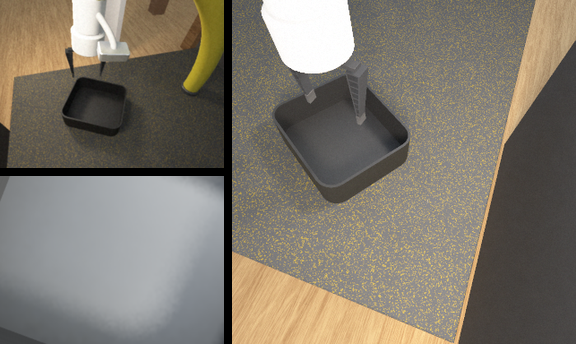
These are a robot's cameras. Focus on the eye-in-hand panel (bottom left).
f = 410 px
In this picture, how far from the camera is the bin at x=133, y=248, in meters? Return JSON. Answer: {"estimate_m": 0.302}
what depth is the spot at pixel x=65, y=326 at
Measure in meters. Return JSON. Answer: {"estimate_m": 0.310}
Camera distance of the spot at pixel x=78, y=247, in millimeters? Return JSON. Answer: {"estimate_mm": 301}
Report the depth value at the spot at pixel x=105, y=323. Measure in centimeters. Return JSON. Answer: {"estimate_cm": 31.1}
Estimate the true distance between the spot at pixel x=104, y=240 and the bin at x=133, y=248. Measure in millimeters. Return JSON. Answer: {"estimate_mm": 22}
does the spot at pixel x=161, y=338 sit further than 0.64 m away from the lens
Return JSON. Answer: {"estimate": false}
